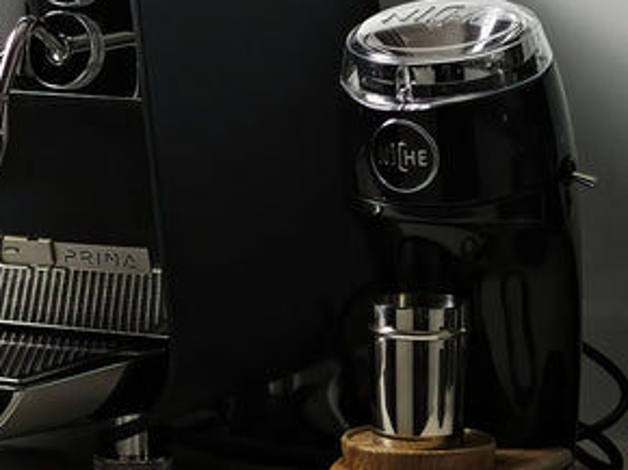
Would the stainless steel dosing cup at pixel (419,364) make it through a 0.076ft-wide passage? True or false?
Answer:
False
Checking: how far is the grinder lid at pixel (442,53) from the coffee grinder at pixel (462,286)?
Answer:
About 0.4ft
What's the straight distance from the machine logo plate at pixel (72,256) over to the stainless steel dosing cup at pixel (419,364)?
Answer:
About 0.8ft
